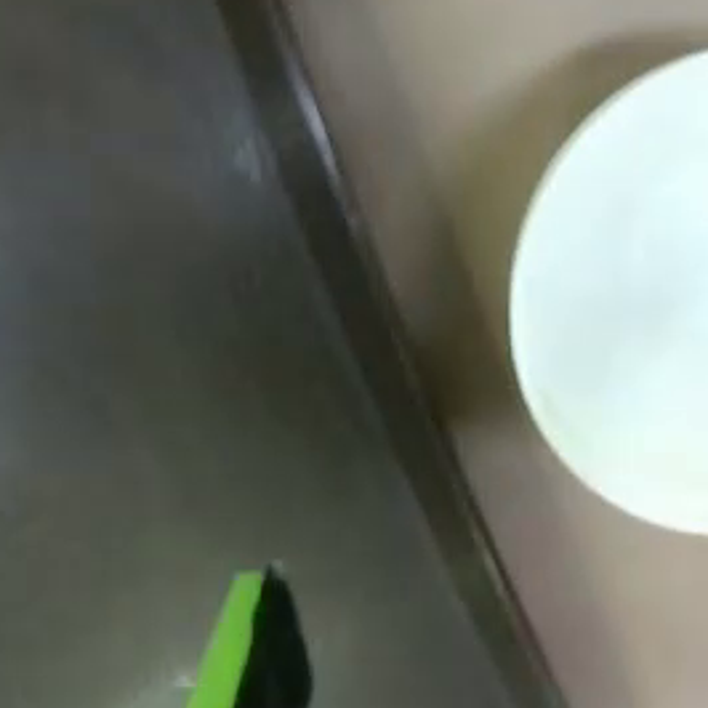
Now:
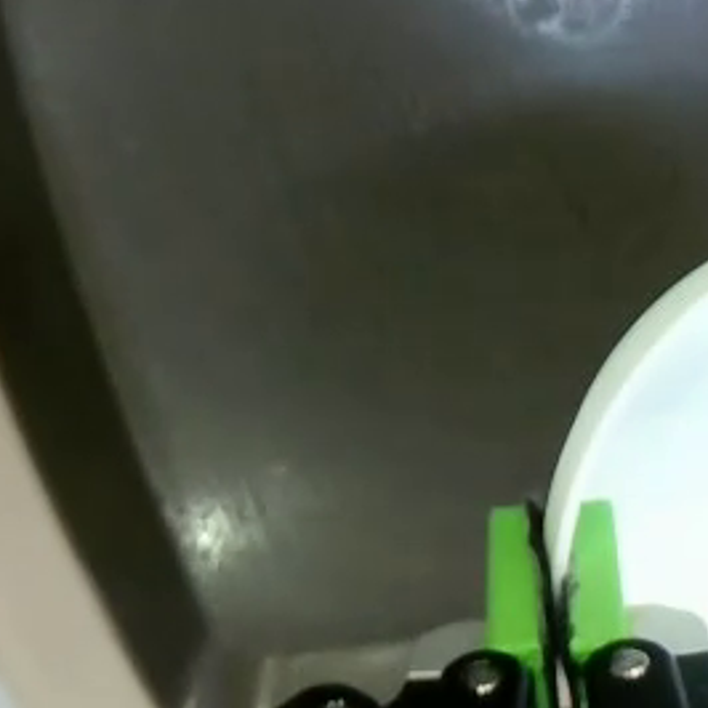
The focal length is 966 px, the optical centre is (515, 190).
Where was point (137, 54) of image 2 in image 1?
out of view
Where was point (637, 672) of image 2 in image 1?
on the gripper
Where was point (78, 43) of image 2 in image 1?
out of view
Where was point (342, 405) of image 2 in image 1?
out of view
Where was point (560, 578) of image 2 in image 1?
on the gripper
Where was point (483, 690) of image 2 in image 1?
on the gripper
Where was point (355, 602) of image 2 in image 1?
out of view
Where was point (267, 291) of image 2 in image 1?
out of view
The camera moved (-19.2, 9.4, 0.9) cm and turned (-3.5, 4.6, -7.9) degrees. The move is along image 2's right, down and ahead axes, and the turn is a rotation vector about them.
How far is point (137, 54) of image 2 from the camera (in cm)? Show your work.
In image 1: out of view, so can't triangulate
Depth by eye ≈ 21.2 cm
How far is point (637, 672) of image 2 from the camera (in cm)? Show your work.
In image 1: it moves with the camera, so can't triangulate
Depth by eye ≈ 9.1 cm
